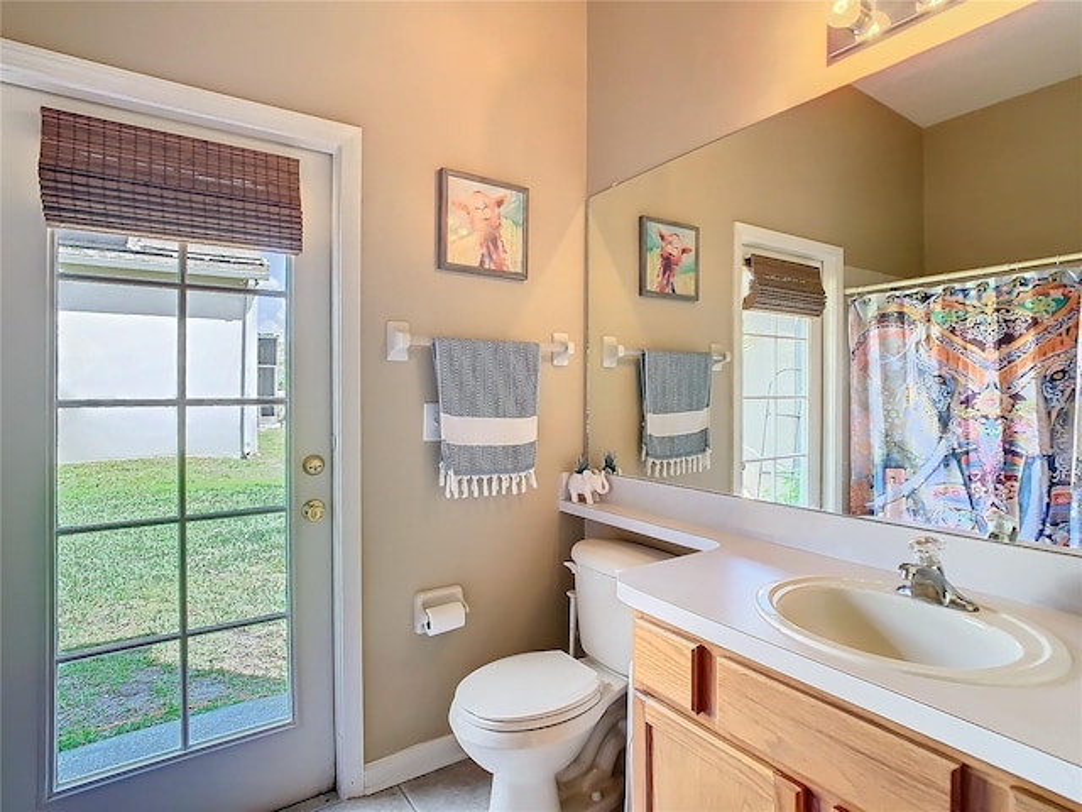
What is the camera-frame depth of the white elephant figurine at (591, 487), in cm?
209.2
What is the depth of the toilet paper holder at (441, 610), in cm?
184.4
